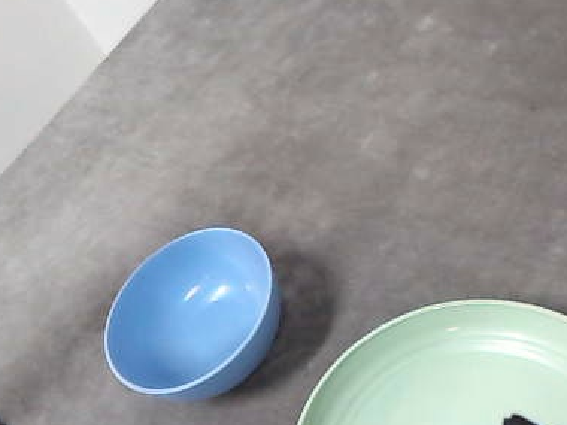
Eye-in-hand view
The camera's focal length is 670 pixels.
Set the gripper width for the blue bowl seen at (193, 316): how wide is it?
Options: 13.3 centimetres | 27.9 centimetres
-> 13.3 centimetres
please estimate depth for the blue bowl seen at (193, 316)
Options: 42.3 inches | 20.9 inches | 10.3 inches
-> 20.9 inches
